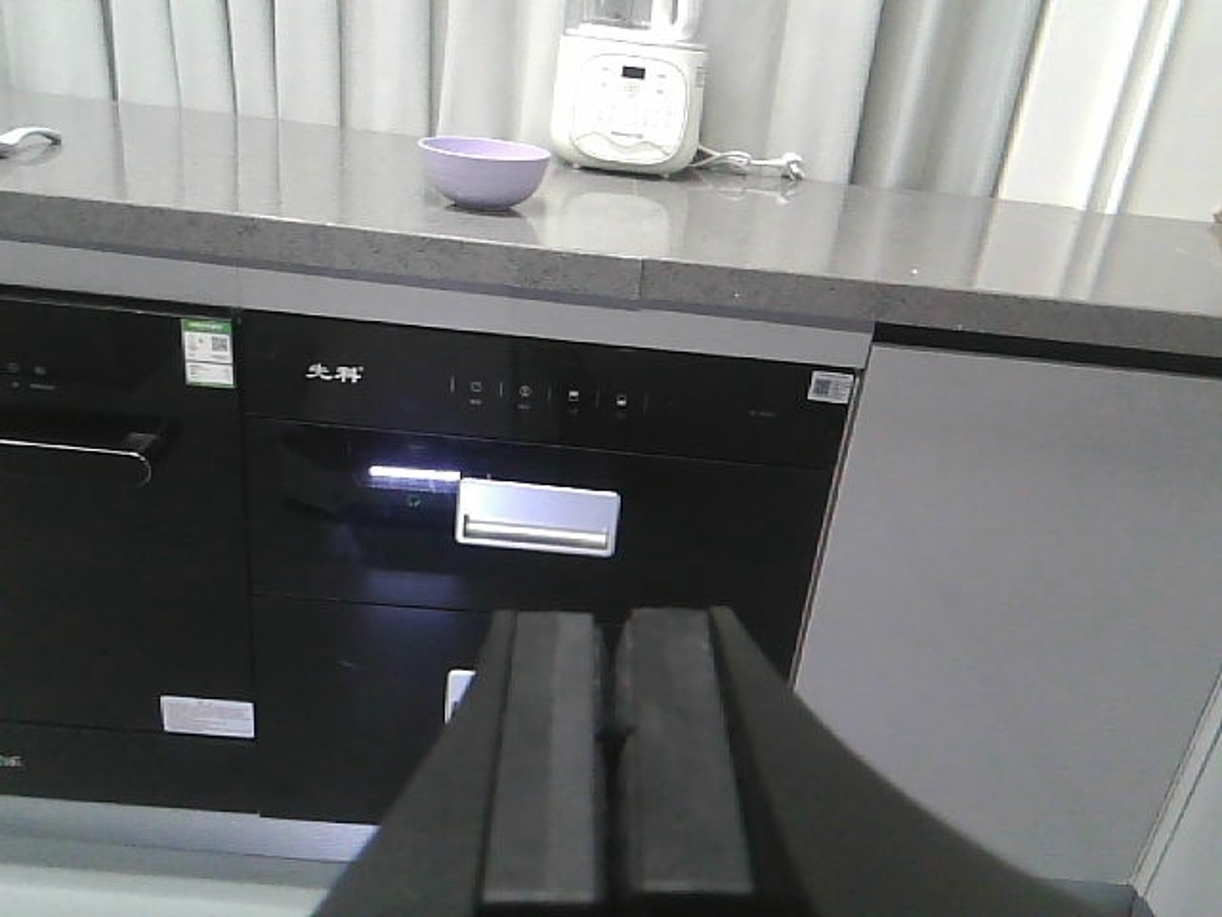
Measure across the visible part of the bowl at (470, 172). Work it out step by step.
Physical span ≈ 11.6 cm
Edge pixels: (424, 169), (540, 177)
Apparent span = √((540 - 424)² + (177 - 169)²) = 116 px
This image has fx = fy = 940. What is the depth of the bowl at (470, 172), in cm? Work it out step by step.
Distance = focal length × physical span / apparent span = 940 × 11.6 / 116 = 94.0 cm
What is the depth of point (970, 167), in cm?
147.1
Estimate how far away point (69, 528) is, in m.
0.97
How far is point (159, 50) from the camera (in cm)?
139.9
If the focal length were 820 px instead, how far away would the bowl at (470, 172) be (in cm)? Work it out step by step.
Distance = focal length × physical span / apparent span = 820 × 11.6 / 116 = 82.0 cm
